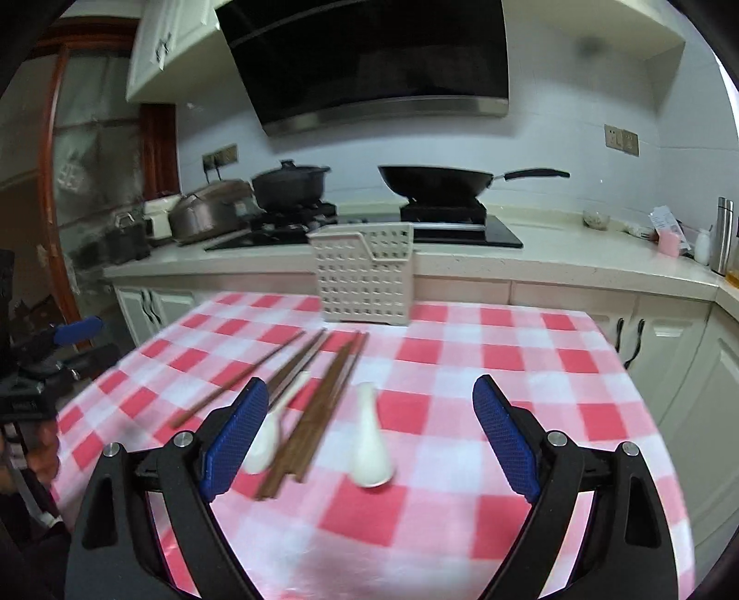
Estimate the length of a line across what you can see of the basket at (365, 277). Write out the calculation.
Real size ≈ 16.4 cm
Edges: (361, 224), (363, 322)
Size in the image = √((363 - 361)² + (322 - 224)²) = 98 px
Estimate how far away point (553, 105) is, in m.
0.677
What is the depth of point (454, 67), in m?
0.614
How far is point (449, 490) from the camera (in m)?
0.185
